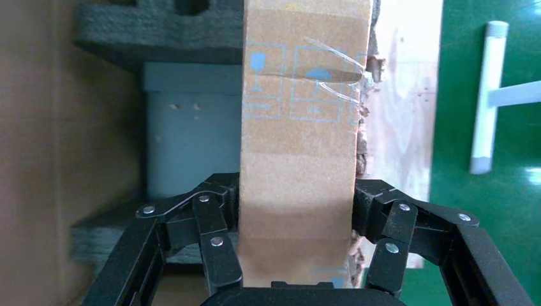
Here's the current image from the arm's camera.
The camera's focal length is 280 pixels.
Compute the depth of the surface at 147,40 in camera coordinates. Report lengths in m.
0.297 meters

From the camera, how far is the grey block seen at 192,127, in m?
0.404 meters

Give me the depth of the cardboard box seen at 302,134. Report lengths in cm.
12.5 centimeters

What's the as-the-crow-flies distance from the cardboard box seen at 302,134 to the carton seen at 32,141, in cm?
29.2 centimeters

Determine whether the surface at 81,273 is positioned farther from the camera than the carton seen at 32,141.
yes

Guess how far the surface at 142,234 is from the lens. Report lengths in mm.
93 millimeters

